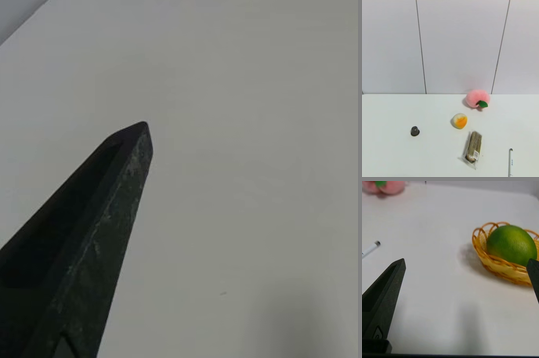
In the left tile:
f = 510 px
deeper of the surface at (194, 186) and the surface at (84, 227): the surface at (194, 186)
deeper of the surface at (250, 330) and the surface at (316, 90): the surface at (316, 90)
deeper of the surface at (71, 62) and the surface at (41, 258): the surface at (71, 62)
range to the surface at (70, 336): 3 inches
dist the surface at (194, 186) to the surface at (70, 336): 9 inches
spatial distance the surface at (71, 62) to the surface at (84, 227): 14 inches
